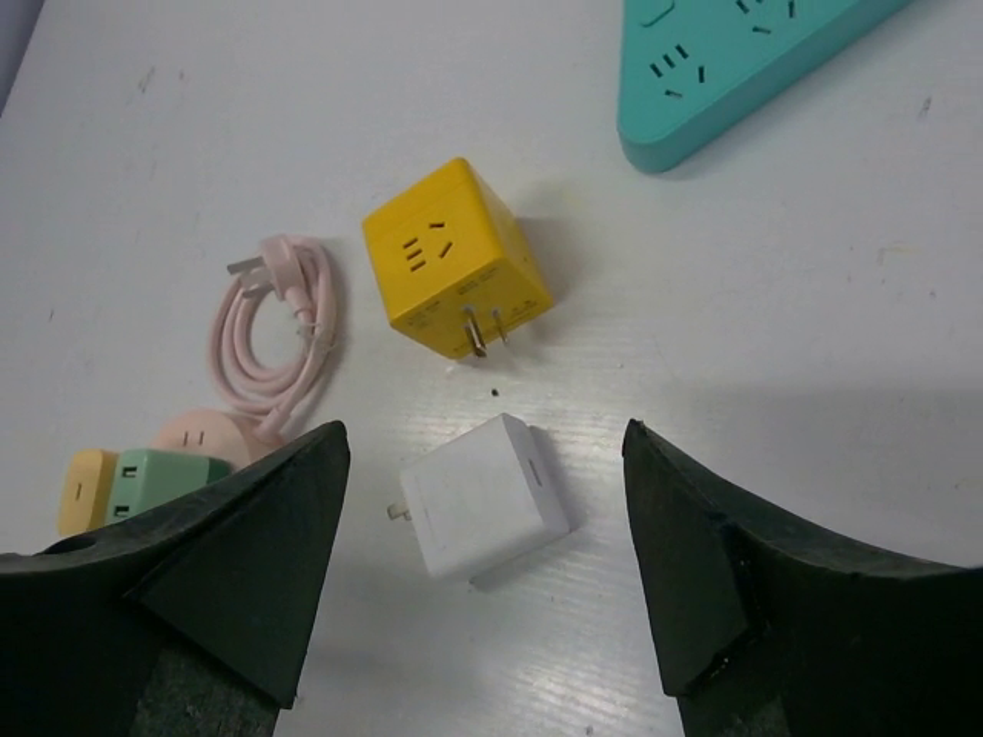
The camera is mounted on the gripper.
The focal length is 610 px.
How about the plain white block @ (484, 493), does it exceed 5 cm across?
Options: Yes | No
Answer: Yes
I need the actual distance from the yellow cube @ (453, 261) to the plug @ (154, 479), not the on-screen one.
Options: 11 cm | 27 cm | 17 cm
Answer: 17 cm
